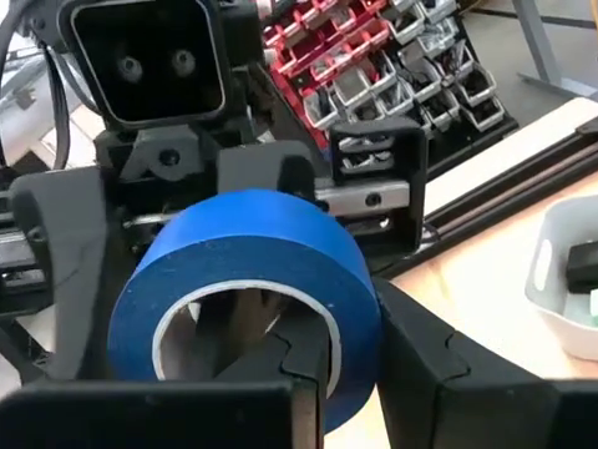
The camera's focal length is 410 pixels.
<question>How long would a straight line from the surface at x=346, y=378 to the roll near x=249, y=270 be? A rough figure will do.</question>
<answer>I get 3 centimetres.</answer>
<question>How long would a straight line from the surface at x=8, y=346 to the surface at x=532, y=146 be? A rough figure will do.</question>
<answer>I get 92 centimetres.</answer>
<question>How long would a straight line from the surface at x=506, y=129 to the surface at x=353, y=160 be? A rough figure will do.</question>
<answer>I get 226 centimetres.</answer>
<question>How long would a straight line from the surface at x=54, y=394 to the surface at x=122, y=46 be? A rough figure will do.</question>
<answer>I get 13 centimetres.</answer>
<question>Camera-wise, the surface at x=54, y=394 or the surface at x=346, y=378, which is closer?</question>
<answer>The surface at x=54, y=394 is nearer.</answer>
<question>Is the roll near x=249, y=270 or is the surface at x=122, y=46 the farther one from the camera?</question>
<answer>The surface at x=122, y=46, by depth.</answer>
<question>Along the viewing direction, how far away is the surface at x=506, y=129? A rough figure will do.</question>
<answer>The surface at x=506, y=129 sits about 209 centimetres away.</answer>
